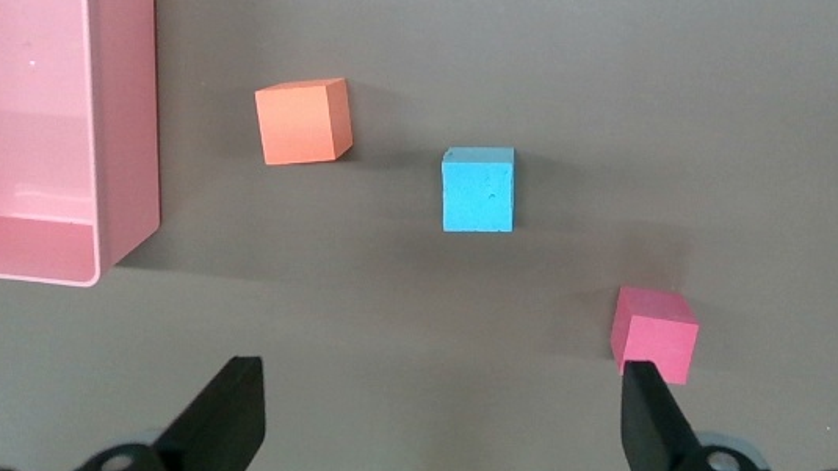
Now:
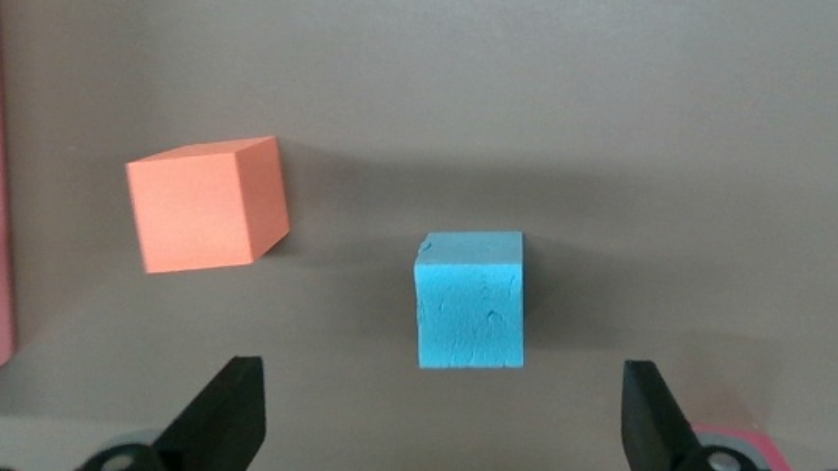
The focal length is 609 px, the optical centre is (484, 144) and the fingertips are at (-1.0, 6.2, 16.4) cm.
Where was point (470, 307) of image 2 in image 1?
[478, 191]
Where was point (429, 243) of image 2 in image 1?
[451, 152]
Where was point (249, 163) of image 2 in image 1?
[332, 94]
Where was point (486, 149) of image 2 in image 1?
[490, 89]
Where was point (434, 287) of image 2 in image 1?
[454, 177]
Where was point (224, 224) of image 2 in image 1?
[317, 134]
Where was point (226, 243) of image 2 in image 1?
[318, 145]
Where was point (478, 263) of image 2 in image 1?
[484, 162]
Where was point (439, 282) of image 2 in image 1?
[457, 174]
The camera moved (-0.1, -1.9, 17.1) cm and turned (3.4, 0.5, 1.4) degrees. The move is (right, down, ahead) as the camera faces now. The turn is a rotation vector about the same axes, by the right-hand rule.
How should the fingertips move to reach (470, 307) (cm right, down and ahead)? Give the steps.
Match in image 1: (478, 191)
Lens distortion: small
With the camera's turn undone = (478, 191) rotated by (-3.4, -0.5, -1.4) degrees = (474, 228)
Disparity in y = 228 − 307 = -79 px
Pixels from centre = 228 − 144 = 84 px
Depth = (focal length × move down − pixels from centre × move ahead) ÷ disparity = (609 × (-1.9) − 84 × 17.1) ÷ (-79) = (-1157.1 − 1436.4) ÷ (-79) = -2593.5 ÷ (-79) = 32.8 cm
Right of the camera = (x − centre x) × depth ÷ focal length = (470 − 484) × 32.8 ÷ 609 = -0.8 cm
Down from the camera = (y − centre y) × depth ÷ focal length = (307 − 144) × 32.8 ÷ 609 = 8.8 cm
Offset = (right, down, depth) − fingertips = (-0.8, 8.8, 32.8) − (-1.0, 6.2, 16.4) = (0.2, 2.6, 16.4) cm
Between the fingers? no
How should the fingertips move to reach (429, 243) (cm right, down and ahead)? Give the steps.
Match in image 1: (451, 152)
Lens distortion: small
With the camera's turn undone = (451, 152) rotated by (-3.4, -0.5, -1.4) degrees = (446, 189)
Disparity in y = 189 − 243 = -54 px
Pixels from centre = 189 − 144 = 45 px
Depth = (focal length × move down − pixels from centre × move ahead) ÷ disparity = (609 × (-1.9) − 45 × 17.1) ÷ (-54) = (-1157.1 − 769.5) ÷ (-54) = -1926.6 ÷ (-54) = 35.7 cm
Right of the camera = (x − centre x) × depth ÷ focal length = (429 − 484) × 35.7 ÷ 609 = -3.2 cm
Down from the camera = (y − centre y) × depth ÷ focal length = (243 − 144) × 35.7 ÷ 609 = 5.8 cm
Offset = (right, down, depth) − fingertips = (-3.2, 5.8, 35.7) − (-1.0, 6.2, 16.4) = (-2.2, -0.4, 19.3) cm
Between the fingers? no
